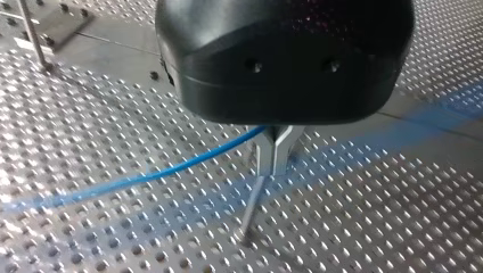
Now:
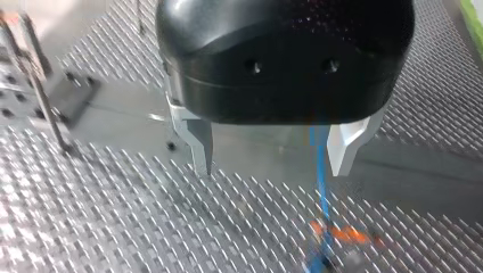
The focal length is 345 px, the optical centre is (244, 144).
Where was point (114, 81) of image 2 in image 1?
[108, 15]
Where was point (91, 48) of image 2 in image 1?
out of view
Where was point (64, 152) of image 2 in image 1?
[45, 71]
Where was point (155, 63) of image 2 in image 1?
[152, 4]
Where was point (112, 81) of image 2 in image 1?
[106, 15]
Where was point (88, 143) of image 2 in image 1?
[71, 66]
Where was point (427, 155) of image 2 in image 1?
[429, 109]
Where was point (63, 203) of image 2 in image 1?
[34, 112]
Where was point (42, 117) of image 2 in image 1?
[28, 40]
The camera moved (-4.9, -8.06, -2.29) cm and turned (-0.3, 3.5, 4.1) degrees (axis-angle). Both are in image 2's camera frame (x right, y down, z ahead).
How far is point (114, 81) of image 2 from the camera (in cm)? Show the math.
Same point in image 1: (108, 15)
Lens distortion: small
With the camera's turn undone = (108, 15) rotated by (0.3, -3.5, -4.1) degrees = (73, 20)
Disparity in y = 20 - 81 = -61 px
Pixels from centre = 20 - 144 = -124 px
Depth = (focal length * move down - pixels from centre * move ahead) / disparity = (345 * (-8.06) - (-124) * (-2.29)) / (-61) = (-2780.7 - 283.96) / (-61) = -3064.66 / (-61) = 50.2 cm
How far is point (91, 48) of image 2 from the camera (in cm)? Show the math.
Same point in image 1: out of view, so can't triangulate
Depth by eye ~ 55.5 cm
